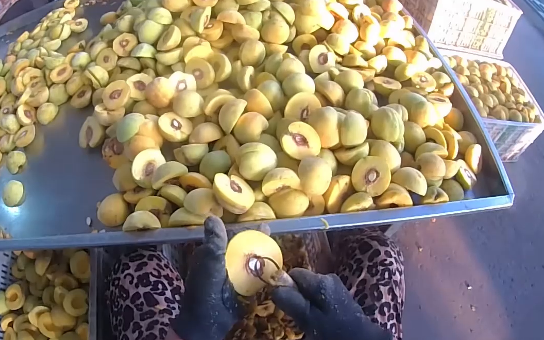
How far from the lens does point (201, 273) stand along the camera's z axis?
0.309 meters

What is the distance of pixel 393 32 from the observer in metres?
0.710

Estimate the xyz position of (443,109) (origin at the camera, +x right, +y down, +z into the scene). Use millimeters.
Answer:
(378, -140, 608)

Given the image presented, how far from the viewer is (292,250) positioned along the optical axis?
786 millimetres

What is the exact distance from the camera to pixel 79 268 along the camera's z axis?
608mm

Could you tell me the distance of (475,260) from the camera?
34.98 inches

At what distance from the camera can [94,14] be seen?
942 millimetres

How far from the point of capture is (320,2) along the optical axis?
0.685 m

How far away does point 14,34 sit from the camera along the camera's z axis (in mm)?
919

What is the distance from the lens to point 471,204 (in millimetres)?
506
